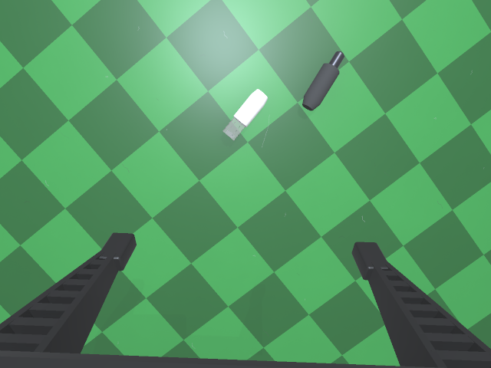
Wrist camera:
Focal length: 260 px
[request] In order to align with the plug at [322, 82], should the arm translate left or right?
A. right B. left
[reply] A
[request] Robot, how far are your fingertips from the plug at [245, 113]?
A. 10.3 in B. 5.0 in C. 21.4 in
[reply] B
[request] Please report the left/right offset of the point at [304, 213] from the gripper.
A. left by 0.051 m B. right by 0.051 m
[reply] B
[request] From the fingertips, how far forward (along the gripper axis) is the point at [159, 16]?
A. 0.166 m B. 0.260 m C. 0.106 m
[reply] A
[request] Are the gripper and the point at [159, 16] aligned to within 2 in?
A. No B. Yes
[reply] A
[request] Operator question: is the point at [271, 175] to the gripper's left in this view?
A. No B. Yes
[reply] A
